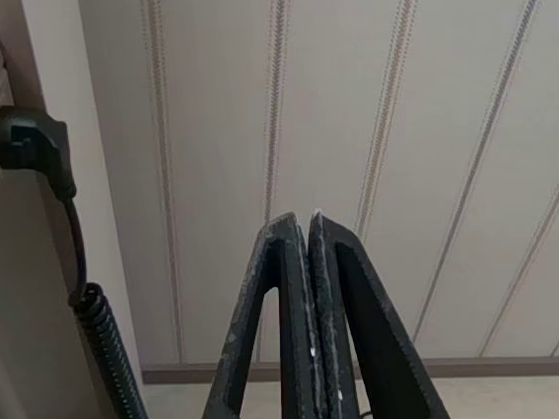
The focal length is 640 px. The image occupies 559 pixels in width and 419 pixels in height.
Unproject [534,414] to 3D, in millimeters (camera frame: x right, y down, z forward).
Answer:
(483, 390, 1197)

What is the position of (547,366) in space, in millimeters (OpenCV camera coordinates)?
(523, 308, 1242)

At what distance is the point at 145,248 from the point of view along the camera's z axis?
93.5 centimetres

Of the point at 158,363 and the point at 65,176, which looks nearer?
the point at 65,176

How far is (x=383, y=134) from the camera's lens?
2.684 feet

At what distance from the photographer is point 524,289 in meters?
1.08

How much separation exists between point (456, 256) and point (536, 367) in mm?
406

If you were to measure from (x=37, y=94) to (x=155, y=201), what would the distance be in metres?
0.49

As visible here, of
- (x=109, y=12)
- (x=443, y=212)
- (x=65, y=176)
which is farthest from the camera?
(x=443, y=212)

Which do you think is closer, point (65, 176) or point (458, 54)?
point (65, 176)

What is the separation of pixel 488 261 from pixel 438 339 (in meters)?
0.22

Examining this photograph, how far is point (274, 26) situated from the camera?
2.294ft

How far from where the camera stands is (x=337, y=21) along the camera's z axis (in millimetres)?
702

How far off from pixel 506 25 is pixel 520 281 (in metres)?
0.49

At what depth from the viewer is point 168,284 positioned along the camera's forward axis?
1.00 metres

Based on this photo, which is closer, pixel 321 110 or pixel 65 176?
pixel 65 176

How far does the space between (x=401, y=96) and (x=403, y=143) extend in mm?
74

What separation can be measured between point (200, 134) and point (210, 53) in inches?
4.50

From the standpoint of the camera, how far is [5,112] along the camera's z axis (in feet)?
1.14

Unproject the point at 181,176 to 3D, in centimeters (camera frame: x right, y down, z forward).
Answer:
(-13.2, -4.3, 84.2)

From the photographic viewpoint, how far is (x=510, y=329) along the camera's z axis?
1162 millimetres

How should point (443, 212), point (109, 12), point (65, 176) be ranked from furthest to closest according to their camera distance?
point (443, 212) → point (109, 12) → point (65, 176)

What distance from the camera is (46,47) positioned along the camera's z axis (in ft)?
1.34
